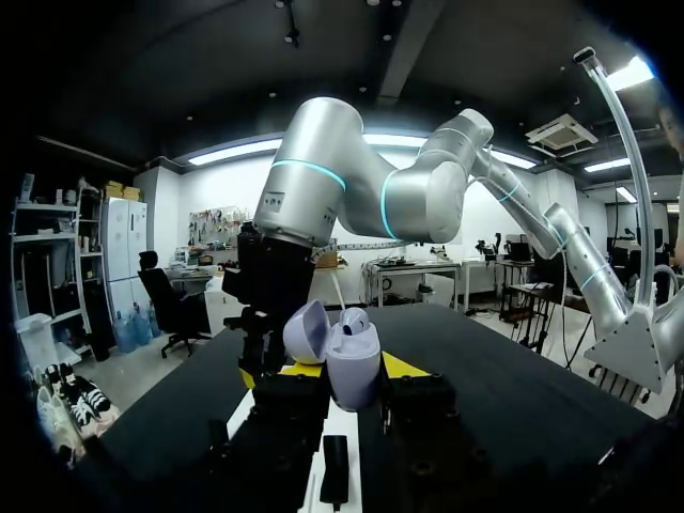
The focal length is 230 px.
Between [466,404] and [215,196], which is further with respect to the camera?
[215,196]

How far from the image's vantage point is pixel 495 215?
10.578ft

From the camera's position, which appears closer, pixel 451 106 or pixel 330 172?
pixel 330 172

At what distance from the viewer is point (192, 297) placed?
1948mm

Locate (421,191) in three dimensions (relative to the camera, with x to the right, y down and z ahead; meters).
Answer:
(0.073, -0.089, 0.241)

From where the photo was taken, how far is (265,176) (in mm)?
2985

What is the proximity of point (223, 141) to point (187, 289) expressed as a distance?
2.364 metres

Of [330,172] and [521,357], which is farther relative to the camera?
[521,357]

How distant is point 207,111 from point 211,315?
115.34 inches

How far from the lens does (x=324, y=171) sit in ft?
0.740

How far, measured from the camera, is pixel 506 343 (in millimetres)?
383

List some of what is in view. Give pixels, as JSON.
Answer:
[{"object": "case", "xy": [353, 363]}]

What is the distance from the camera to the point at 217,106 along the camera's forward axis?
2150 millimetres

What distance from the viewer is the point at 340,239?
122.02 inches

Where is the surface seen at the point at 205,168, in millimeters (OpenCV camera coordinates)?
(-2570, -1708, 2900)

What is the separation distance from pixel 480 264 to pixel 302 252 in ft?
9.872

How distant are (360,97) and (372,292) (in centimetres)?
270.2

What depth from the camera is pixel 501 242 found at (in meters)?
3.214
